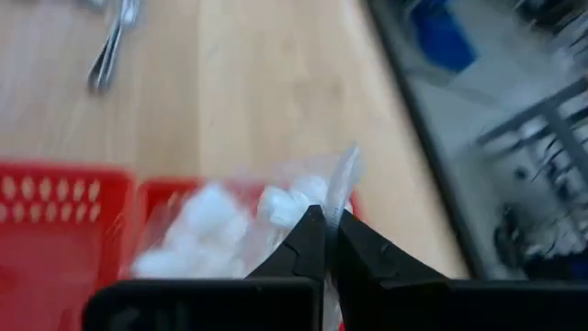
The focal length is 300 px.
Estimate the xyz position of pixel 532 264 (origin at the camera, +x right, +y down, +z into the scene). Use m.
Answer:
(1.580, 0.650, 1.956)

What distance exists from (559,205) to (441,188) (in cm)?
269.7

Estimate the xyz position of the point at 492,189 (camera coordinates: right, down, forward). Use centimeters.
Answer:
(149.9, 17.5, 223.2)

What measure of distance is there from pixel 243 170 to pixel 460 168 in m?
2.273

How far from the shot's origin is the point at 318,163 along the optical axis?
308mm

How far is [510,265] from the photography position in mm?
1891

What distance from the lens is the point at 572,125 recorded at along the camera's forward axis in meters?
2.072

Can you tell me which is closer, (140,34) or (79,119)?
(79,119)

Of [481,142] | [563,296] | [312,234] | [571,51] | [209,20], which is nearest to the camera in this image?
[563,296]

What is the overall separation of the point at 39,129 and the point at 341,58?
353 mm

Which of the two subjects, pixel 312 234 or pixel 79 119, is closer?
pixel 312 234

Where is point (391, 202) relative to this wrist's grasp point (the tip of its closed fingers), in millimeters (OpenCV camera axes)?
(98, 22, 224)

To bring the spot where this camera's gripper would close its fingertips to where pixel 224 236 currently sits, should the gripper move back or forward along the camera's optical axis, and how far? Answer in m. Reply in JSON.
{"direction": "forward", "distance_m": 0.057}

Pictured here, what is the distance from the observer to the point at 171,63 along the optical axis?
27.5 centimetres

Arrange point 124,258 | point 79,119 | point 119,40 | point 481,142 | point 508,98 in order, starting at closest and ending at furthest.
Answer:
point 124,258, point 79,119, point 119,40, point 481,142, point 508,98

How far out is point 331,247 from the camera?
89 mm

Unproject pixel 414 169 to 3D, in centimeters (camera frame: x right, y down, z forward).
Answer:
(15.5, 0.4, 38.5)

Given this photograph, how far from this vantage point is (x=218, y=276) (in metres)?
0.150

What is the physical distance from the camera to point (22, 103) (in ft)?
0.657

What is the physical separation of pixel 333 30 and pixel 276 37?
122 mm

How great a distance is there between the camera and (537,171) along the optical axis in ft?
8.179

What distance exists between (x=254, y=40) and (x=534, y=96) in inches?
181.88

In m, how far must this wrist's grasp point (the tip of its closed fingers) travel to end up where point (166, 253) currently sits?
0.084

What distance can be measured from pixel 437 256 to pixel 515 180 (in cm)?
274.7

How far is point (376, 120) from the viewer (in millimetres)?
393

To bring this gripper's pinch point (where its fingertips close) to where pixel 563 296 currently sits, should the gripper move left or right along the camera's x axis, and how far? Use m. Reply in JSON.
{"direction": "right", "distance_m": 0.020}

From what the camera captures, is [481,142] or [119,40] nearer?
[119,40]
